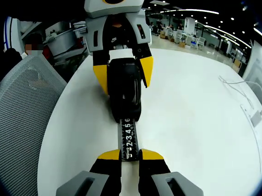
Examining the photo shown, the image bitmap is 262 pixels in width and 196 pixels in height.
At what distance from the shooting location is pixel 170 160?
0.353 feet

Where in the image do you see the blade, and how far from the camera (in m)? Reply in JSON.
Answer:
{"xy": [128, 141], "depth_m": 0.122}

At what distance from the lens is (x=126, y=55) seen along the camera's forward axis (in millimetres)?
414

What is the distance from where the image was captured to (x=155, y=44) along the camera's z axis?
297.9cm

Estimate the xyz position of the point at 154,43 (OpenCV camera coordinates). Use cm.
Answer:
(85.8, -200.1, 307.8)

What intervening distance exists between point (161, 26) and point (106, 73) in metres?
5.271

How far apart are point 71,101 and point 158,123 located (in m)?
0.193

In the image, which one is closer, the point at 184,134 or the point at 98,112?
the point at 184,134

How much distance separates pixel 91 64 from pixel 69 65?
1.185m

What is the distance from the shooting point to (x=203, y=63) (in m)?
0.357

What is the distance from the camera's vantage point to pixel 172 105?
0.176 meters

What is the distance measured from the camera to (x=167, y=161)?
4.21 inches

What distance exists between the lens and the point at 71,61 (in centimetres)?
116.1

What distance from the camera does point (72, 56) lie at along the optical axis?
0.858 metres

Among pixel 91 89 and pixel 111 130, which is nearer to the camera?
pixel 111 130

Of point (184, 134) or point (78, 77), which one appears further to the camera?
point (78, 77)

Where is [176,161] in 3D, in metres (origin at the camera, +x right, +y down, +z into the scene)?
(0.065, 0.089, 0.106)

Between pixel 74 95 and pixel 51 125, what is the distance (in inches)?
3.64
